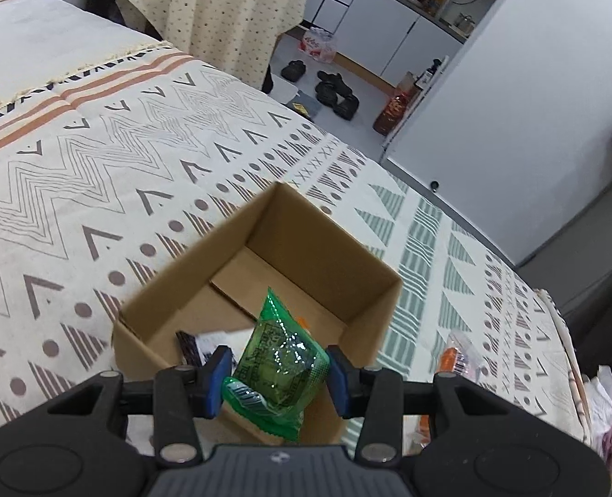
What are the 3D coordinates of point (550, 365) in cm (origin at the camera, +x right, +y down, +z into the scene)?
(47.4, 21.0, 50.0)

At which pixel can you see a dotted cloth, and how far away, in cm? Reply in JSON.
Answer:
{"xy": [217, 7], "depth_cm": 65.0}

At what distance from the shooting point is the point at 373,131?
1.839m

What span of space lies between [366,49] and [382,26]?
0.777 ft

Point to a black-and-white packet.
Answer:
(202, 346)

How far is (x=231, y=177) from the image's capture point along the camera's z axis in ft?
1.454

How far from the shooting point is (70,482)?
39 millimetres

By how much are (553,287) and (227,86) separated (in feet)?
4.907

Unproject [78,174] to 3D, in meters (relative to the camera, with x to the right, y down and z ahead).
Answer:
(-0.263, -0.092, 0.328)

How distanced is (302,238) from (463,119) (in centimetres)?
133.4

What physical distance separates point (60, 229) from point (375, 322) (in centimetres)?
31.6

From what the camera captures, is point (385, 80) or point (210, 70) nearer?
point (210, 70)

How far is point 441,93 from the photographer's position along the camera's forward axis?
1288 mm

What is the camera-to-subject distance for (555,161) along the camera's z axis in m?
1.204

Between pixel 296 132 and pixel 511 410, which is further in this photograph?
pixel 296 132

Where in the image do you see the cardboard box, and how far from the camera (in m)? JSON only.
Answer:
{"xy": [319, 240], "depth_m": 0.323}

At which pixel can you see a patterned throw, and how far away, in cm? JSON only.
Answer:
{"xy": [108, 149], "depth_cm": 37.4}

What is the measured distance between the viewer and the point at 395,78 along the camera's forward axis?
2337 millimetres

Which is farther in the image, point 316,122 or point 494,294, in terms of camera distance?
point 316,122

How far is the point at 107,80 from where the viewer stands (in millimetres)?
466

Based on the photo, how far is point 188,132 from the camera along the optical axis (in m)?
0.466
